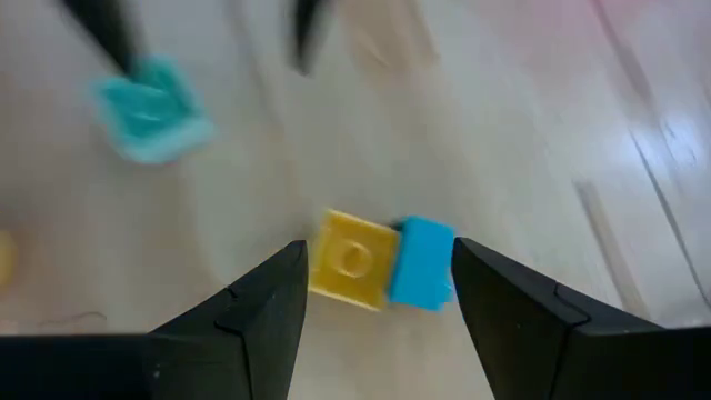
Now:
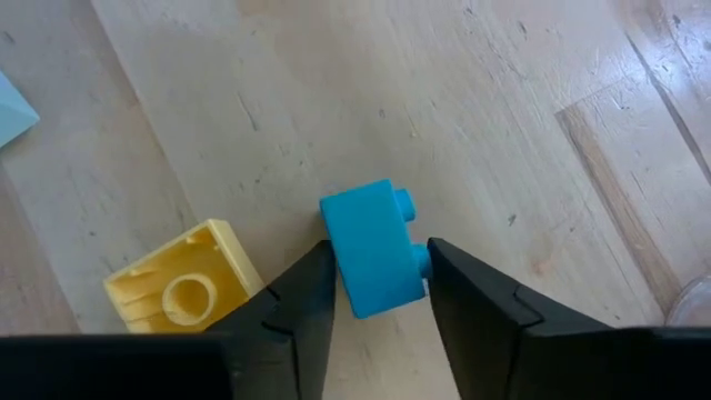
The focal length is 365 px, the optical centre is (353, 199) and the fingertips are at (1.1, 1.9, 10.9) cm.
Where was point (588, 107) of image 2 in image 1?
[599, 183]
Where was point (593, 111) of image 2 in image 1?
[603, 188]
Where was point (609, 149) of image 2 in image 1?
[613, 219]
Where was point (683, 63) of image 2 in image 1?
[670, 159]
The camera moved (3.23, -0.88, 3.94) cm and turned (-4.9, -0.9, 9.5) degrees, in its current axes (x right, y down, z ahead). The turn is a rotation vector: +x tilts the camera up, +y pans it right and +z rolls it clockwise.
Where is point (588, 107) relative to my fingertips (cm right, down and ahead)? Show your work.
Match in image 1: (599, 183)
Lens distortion: small
Corrected for the turn = (599, 183) rotated by (4.9, 0.9, -9.5) degrees = (602, 109)
Parallax in x = 602 - 588 = 14 px
Pixels from centre = 602 - 353 = 249 px
Depth = (focal length * move right - pixels from centre * move ahead) / parallax = (365 * 3.23 - 249 * 3.94) / 14 = (1178.95 - 981.06) / 14 = 197.89 / 14 = 14.1 cm
Right of the camera ≈ 9.2 cm
Down from the camera ≈ -3.6 cm
From the fingertips = (right, down, depth) - fingertips = (9.2, -3.6, 14.1) - (1.1, 1.9, 10.9) = (8.1, -5.5, 3.2) cm
Is that point where the fingertips would close? no
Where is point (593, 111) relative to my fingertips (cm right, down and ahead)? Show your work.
Match in image 1: (603, 188)
Lens distortion: small, but there's too little parallax to triangulate reliably
Depth ≈ 13.6 cm
Right of the camera ≈ 9.1 cm
Down from the camera ≈ -3.3 cm
From the fingertips = (right, down, depth) - fingertips = (9.1, -3.3, 13.6) - (1.1, 1.9, 10.9) = (8.0, -5.2, 2.7) cm
Is that point where the fingertips would close? no
